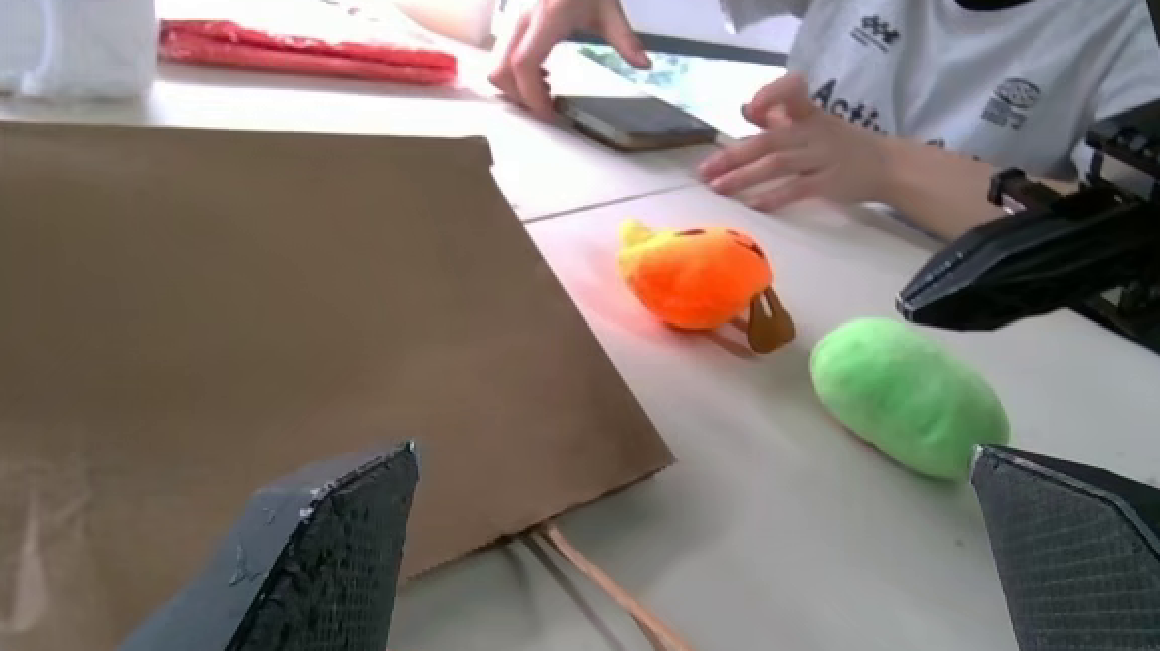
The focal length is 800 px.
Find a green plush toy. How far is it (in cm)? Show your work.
Location: (909, 394)
Edges: (870, 445), (945, 350)
Span in pixels = √((945 - 870)² + (445 - 350)²) = 121 px
True span ≈ 5.4 cm
Distance from the camera = focal length × true span / span in pixels = 800 × 5.4 / 121 = 35.7 cm
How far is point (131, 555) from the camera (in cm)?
18.4
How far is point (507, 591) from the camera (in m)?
0.24
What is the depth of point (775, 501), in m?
0.32
